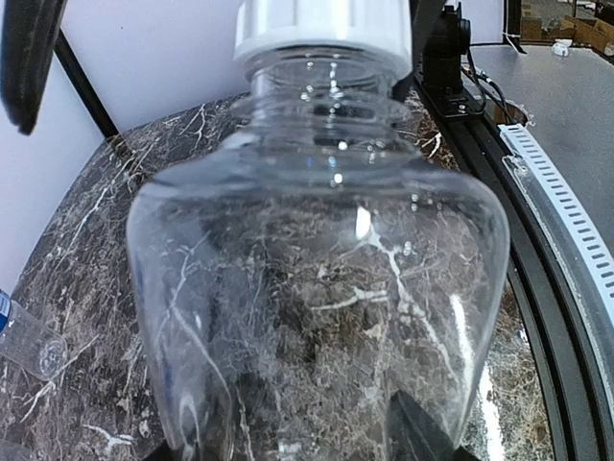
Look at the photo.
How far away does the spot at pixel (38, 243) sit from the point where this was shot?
48.1 cm
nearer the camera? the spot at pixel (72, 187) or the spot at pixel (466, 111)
the spot at pixel (466, 111)
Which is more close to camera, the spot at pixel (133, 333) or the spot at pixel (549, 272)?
the spot at pixel (549, 272)
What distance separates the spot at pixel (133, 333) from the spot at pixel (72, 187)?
45.9 cm
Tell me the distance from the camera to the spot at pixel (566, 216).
26.4 cm
